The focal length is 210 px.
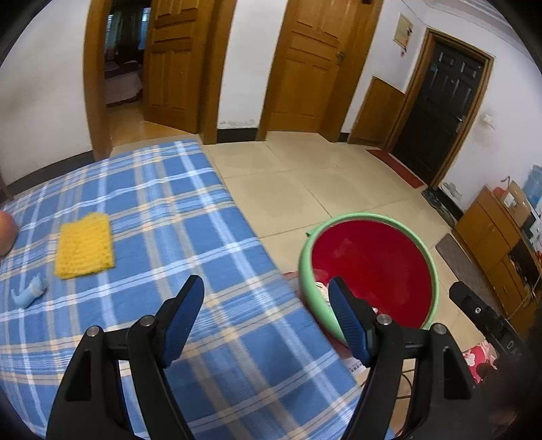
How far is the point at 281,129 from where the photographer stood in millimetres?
1940

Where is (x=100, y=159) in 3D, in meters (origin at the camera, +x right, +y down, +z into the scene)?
(-1.255, -0.482, 1.127)

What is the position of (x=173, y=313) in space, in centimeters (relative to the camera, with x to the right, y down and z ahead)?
(-4.1, 3.9, 7.7)

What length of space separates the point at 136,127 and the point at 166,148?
1.881m

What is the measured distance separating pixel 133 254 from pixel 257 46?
1.539 meters

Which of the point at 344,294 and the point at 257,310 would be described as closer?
the point at 344,294

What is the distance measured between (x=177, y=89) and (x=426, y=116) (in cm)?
282.9

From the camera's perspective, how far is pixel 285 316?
0.609 feet

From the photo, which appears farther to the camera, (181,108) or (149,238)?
(181,108)

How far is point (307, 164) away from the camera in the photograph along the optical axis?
158.7cm

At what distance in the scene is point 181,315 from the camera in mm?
82

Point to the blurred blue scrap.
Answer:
[29, 292]

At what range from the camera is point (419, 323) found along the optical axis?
230mm

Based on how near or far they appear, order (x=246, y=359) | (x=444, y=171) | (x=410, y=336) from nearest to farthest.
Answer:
(x=410, y=336), (x=246, y=359), (x=444, y=171)

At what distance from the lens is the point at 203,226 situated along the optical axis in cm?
23.9

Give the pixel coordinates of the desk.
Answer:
[162,209]

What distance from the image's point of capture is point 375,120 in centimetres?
206.5

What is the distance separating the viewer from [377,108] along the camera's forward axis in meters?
1.928

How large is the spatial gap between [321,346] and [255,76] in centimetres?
161.7
